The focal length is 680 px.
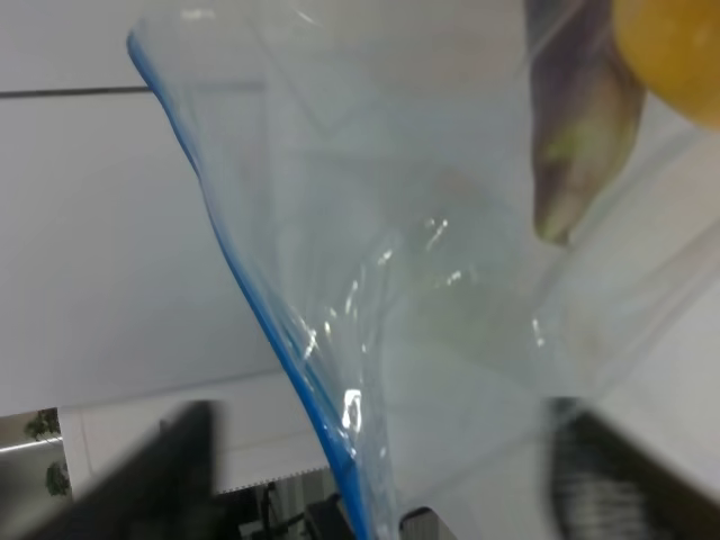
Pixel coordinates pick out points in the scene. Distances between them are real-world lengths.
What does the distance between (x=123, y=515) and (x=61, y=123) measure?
1.740ft

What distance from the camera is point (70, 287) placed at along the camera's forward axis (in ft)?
2.020

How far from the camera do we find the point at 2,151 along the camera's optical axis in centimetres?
54.3

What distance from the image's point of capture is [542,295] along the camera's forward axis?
0.297 metres

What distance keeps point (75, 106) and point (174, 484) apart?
51.5cm

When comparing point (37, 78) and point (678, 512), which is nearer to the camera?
point (678, 512)

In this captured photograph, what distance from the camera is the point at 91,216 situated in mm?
587

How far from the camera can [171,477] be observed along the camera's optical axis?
0.291ft

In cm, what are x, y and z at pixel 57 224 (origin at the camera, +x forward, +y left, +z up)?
(58.4, 25.7, 3.9)

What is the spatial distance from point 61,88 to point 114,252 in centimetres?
14.9

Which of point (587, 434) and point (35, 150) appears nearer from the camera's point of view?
point (587, 434)

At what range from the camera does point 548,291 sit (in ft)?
0.968

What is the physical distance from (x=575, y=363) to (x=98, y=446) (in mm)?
1232

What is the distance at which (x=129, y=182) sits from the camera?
58.1 centimetres

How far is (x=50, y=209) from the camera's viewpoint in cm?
57.6

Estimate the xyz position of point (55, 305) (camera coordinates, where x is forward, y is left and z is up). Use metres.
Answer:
(0.621, 0.275, -0.031)

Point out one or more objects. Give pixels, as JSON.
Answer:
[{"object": "transparent film", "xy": [428, 282]}]

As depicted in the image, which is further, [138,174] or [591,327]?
[138,174]
